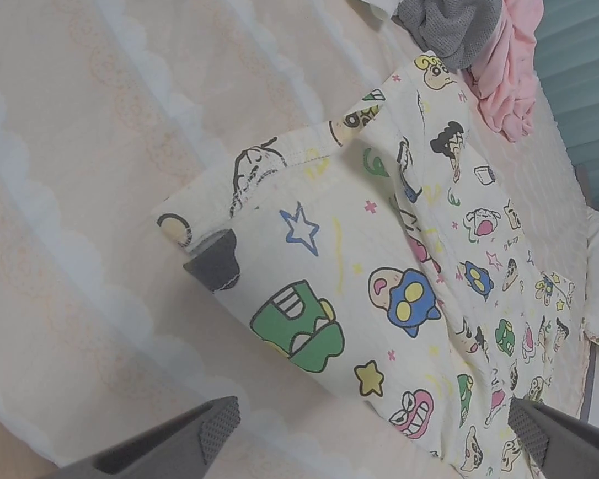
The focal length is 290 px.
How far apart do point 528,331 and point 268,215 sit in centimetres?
39.4

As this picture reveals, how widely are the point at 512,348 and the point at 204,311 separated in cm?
35.7

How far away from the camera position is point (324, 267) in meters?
0.15

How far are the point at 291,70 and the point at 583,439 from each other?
22.8 cm

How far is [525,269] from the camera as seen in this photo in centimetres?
31.0

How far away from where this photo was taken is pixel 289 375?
0.14 m

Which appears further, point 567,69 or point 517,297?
point 567,69

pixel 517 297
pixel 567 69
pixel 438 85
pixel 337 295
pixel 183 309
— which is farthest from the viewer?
pixel 567 69

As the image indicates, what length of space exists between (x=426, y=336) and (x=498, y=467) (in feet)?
0.81

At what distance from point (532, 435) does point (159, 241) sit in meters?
0.16

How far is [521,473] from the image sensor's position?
0.24m

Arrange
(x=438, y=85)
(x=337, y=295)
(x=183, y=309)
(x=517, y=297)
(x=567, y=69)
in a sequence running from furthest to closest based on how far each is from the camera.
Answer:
(x=567, y=69) → (x=517, y=297) → (x=438, y=85) → (x=337, y=295) → (x=183, y=309)

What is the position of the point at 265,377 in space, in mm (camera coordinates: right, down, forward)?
(-19, 67, 135)

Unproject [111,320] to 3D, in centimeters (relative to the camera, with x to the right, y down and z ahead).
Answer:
(-7.9, 3.1, 11.0)

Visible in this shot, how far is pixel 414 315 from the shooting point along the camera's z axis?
178mm

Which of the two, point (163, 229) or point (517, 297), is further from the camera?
point (517, 297)

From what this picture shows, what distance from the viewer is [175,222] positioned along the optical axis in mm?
131

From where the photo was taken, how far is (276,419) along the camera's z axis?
0.434 feet

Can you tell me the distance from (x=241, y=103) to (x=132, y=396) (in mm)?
154

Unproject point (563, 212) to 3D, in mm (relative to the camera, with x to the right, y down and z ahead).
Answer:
(721, -94, 580)

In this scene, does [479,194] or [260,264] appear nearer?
[260,264]

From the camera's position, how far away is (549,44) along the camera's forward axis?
2.795 feet

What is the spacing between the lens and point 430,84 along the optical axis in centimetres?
25.1
